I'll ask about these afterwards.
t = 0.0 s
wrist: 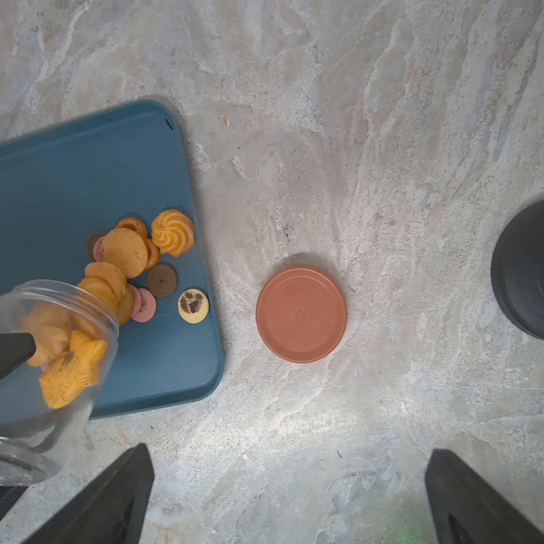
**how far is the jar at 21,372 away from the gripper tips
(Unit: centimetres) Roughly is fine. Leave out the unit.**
19

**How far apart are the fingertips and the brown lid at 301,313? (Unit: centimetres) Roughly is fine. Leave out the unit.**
18

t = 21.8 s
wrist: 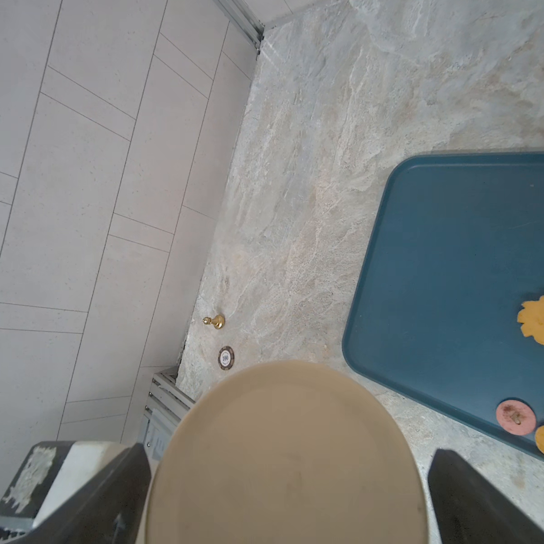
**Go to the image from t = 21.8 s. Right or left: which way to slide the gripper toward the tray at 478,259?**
right

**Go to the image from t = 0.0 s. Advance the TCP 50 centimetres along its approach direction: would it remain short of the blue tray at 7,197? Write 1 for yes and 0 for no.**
0

